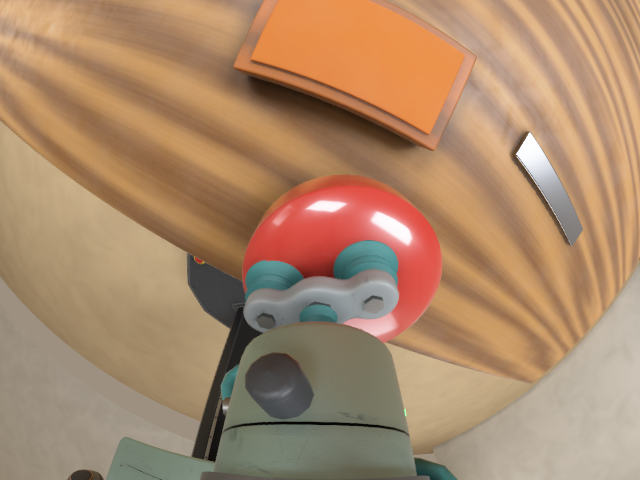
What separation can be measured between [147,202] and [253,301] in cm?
16.5

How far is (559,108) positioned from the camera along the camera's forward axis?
141mm

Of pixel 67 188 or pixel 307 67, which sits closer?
pixel 307 67

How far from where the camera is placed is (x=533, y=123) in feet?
0.500

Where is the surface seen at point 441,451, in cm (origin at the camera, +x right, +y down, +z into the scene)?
(201.3, 350.4, 275.6)

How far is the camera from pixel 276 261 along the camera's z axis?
0.398ft

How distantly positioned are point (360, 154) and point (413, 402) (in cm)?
245.8

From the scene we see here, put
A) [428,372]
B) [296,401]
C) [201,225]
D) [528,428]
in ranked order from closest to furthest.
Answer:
[296,401] → [201,225] → [428,372] → [528,428]

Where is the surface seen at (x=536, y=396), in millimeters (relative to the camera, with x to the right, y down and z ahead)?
(2953, 2135, 2018)

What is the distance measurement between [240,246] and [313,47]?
164mm

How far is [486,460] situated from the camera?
2.017m

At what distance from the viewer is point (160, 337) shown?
1447 millimetres

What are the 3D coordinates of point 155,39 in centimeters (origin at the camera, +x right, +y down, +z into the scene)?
(-13.2, -16.0, 12.3)

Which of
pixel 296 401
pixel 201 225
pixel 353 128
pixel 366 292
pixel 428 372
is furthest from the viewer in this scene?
pixel 428 372

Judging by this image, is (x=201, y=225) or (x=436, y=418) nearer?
(x=201, y=225)

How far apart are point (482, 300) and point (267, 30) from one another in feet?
1.060

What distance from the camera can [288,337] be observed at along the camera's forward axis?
6.2cm

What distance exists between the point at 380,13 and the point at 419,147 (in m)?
0.102

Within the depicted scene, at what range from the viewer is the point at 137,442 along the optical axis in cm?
27.0

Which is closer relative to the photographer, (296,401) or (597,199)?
(296,401)

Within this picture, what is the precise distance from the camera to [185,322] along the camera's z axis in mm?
1353

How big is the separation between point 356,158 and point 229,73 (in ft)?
0.375

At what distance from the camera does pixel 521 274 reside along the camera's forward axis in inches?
9.03
